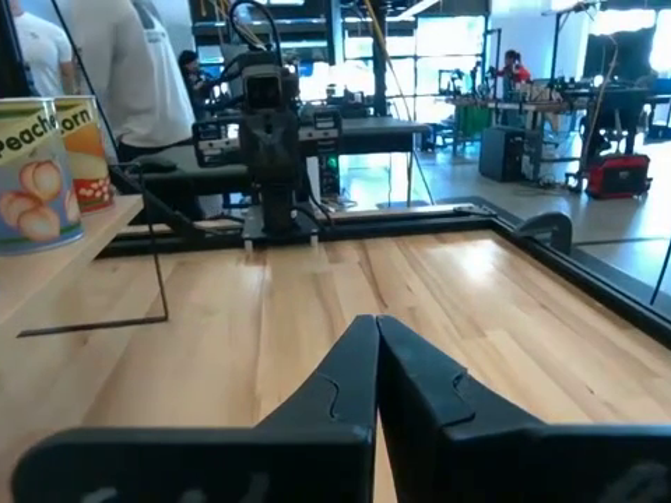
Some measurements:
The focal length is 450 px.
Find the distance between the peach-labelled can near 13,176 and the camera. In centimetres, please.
~28.6 centimetres

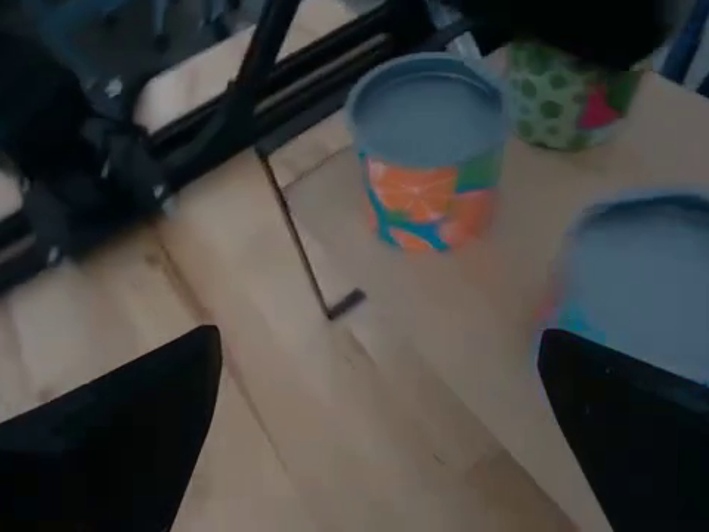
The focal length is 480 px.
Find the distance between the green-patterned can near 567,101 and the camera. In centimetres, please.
~20.6 centimetres

